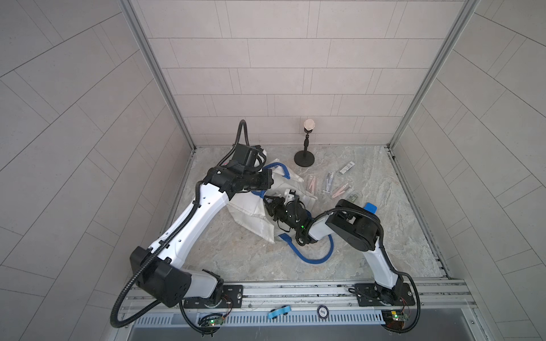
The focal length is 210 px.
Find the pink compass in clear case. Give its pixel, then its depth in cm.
(339, 192), 101.6 cm
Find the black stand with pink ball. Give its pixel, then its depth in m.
(305, 158), 1.152 m
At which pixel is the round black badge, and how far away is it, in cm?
(322, 311), 71.0 cm
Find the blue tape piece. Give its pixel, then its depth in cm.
(286, 309), 70.0 cm
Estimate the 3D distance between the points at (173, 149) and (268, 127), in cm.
50.0
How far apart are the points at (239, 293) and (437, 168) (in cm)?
94.9
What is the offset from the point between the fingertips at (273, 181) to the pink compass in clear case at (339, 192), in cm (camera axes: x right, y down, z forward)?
30.3, 7.7, 25.7
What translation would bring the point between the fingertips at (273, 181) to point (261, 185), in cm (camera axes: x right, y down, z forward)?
-3.4, 0.5, -9.5
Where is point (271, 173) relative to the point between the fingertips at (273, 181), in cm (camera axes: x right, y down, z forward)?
-0.5, -3.3, -9.5
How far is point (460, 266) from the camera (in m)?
0.776
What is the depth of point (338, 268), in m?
0.807
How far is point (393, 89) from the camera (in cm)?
98.9
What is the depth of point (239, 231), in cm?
89.8
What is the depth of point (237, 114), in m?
1.103
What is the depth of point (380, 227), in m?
0.520
